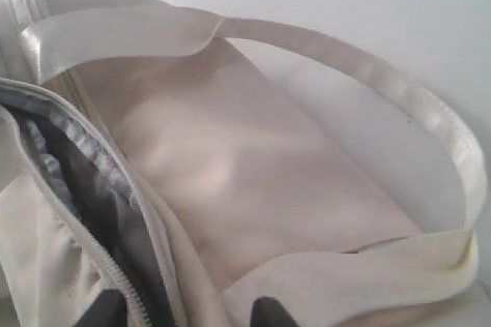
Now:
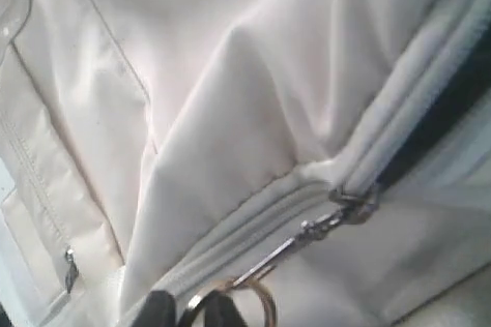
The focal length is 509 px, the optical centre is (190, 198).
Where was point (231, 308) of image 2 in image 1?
on the gripper
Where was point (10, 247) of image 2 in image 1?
out of view
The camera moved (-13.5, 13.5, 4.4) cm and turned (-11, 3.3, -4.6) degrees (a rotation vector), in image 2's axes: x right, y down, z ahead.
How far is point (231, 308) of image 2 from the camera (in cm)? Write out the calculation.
In image 1: it moves with the camera, so can't triangulate
Depth ≈ 10.8 cm
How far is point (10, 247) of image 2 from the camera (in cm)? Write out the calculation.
In image 1: out of view, so can't triangulate
Depth ≈ 43.0 cm
